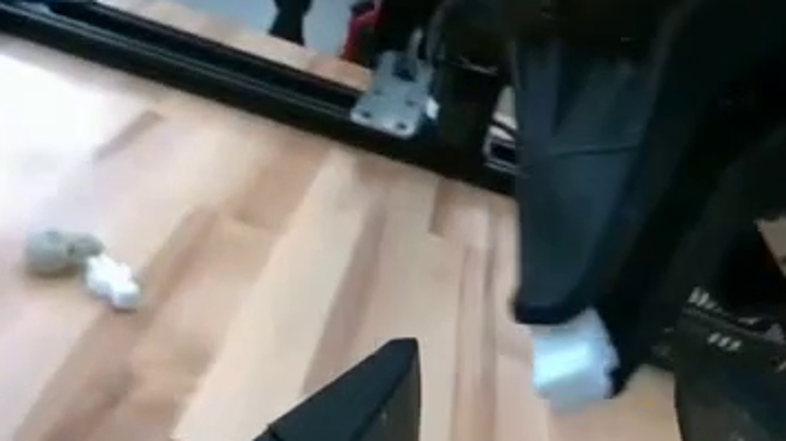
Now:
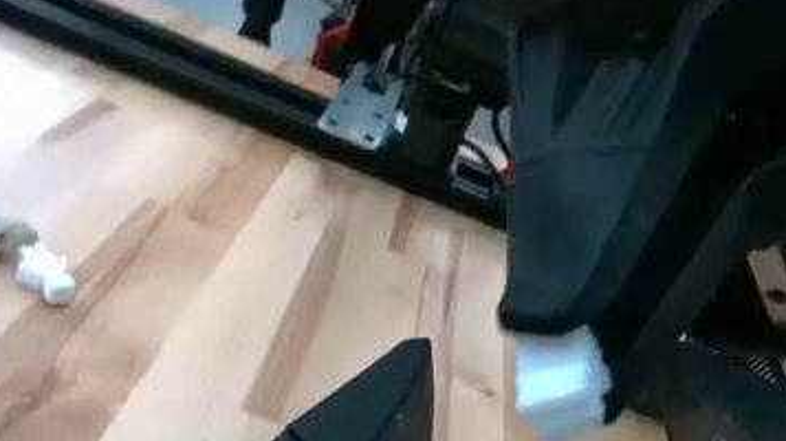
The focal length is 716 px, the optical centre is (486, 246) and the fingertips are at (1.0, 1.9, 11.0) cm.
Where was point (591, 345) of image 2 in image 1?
[597, 327]
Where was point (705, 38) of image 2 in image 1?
[683, 39]
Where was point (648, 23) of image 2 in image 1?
[631, 28]
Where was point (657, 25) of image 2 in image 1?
[640, 28]
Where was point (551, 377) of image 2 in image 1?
[561, 359]
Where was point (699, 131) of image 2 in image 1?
[685, 123]
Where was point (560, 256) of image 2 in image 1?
[559, 252]
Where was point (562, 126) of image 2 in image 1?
[561, 127]
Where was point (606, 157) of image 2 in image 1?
[600, 156]
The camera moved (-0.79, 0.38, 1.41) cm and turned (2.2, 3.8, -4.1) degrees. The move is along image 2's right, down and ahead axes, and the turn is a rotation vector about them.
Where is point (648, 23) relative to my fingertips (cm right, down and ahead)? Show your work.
Same point in image 1: (631, 28)
Lens distortion: small
Without the rotation = (631, 28) rotated by (-2.2, -3.8, 4.1) degrees = (595, 69)
Shift in x = 595 - 648 = -53 px
Pixels from centre = 595 - 486 = 109 px
Depth = (focal length · move right - pixels from centre · move ahead) / shift = (716 · (-0.79) - 109 · 1.41) / (-53) = (-565.64 - 153.69) / (-53) = -719.33 / (-53) = 13.6 cm
Right of the camera = (x - centre x) · depth / focal length = (648 - 486) · 13.6 / 716 = 3.1 cm
Down from the camera = (y - centre y) · depth / focal length = (23 - 246) · 13.6 / 716 = -4.2 cm
Offset = (right, down, depth) - fingertips = (3.1, -4.2, 13.6) - (1.0, 1.9, 11.0) = (2.1, -6.1, 2.6) cm
Between the fingers? no
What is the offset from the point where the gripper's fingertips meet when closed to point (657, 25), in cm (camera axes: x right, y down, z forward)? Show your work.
Same point in image 1: (640, 28)
Lens distortion: small
Without the rotation = (640, 28) rotated by (-2.2, -3.8, 4.1) degrees = (603, 70)
Shift in x = 603 - 657 = -54 px
Pixels from centre = 603 - 486 = 117 px
Depth = (focal length · move right - pixels from centre · move ahead) / shift = (716 · (-0.79) - 117 · 1.41) / (-54) = (-565.64 - 164.97) / (-54) = -730.61 / (-54) = 13.5 cm
Right of the camera = (x - centre x) · depth / focal length = (657 - 486) · 13.5 / 716 = 3.2 cm
Down from the camera = (y - centre y) · depth / focal length = (25 - 246) · 13.5 / 716 = -4.2 cm
Offset = (right, down, depth) - fingertips = (3.2, -4.2, 13.5) - (1.0, 1.9, 11.0) = (2.2, -6.1, 2.5) cm
Between the fingers? no
